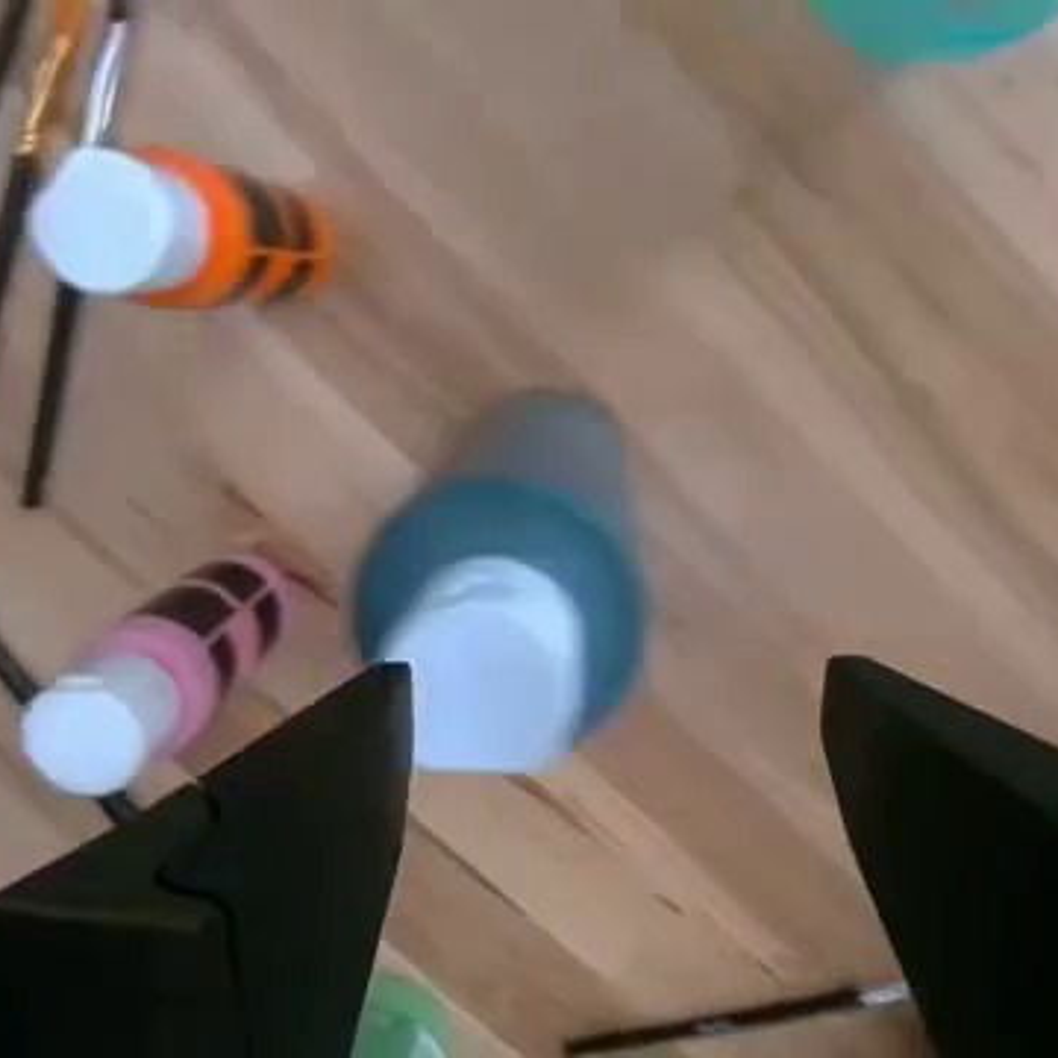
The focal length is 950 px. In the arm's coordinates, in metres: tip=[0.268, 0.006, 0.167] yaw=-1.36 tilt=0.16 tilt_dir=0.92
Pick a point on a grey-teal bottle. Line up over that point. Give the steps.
Grey-teal bottle: pixel (512, 601)
Going straight down, the gripper lands at: (645, 451)
Gap right in the picture ~ -0.016 m
Gap up in the picture ~ 0.005 m (as if seen from straight overhead; perspective puts the point's pixel below the landing spot)
Picture right, in the arm's axes = (cos(yaw), sin(yaw)) = (cos(-1.36), sin(-1.36)) = (0.209, -0.978)
Picture up, in the arm's axes = (-sin(yaw), cos(yaw)) = (0.978, 0.209)
Move = gap right * picture right + gap up * picture up = -0.016 * (0.209, -0.978) + 0.005 * (0.978, 0.209) = (0.002, 0.017) m
Goal = tip + move = (0.268, 0.006) + (0.002, 0.017) = (0.270, 0.023) m
Distance to move = sqrt(0.002**2 + 0.017**2) = 0.017 m
Lined up already (within 0.02 m)? 0.017 < 0.02, so yes
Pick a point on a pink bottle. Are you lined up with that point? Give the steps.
Pink bottle: pixel (148, 683)
Going straight down, the gripper lands at: (645, 451)
Gap right in the picture ~ -0.110 m
Gap up in the picture ~ -0.041 m
Picture right, in the arm's axes = (cos(yaw), sin(yaw)) = (cos(-1.36), sin(-1.36)) = (0.209, -0.978)
Picture up, in the arm's axes = (-sin(yaw), cos(yaw)) = (0.978, 0.209)
Move = gap right * picture right + gap up * picture up = -0.110 * (0.209, -0.978) + (-0.041) * (0.978, 0.209) = (-0.063, 0.099) m
Goal = tip + move = (0.268, 0.006) + (-0.063, 0.099) = (0.205, 0.105) m
Distance to move = sqrt((-0.063)**2 + 0.099**2) = 0.117 m
Lined up (within 0.02 m)? 0.117 >= 0.02, so no
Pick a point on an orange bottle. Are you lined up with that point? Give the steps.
Orange bottle: pixel (160, 224)
Going straight down, the gripper lands at: (645, 451)
Gap right in the picture ~ -0.092 m
Gap up in the picture ~ 0.058 m
Picture right, in the arm's axes = (cos(yaw), sin(yaw)) = (cos(-1.36), sin(-1.36)) = (0.209, -0.978)
Picture up, in the arm's axes = (-sin(yaw), cos(yaw)) = (0.978, 0.209)
Move = gap right * picture right + gap up * picture up = -0.092 * (0.209, -0.978) + 0.058 * (0.978, 0.209) = (0.037, 0.102) m
Goal = tip + move = (0.268, 0.006) + (0.037, 0.102) = (0.305, 0.108) m
Distance to move = sqrt(0.037**2 + 0.102**2) = 0.109 m
Lined up (within 0.02 m)? 0.109 >= 0.02, so no
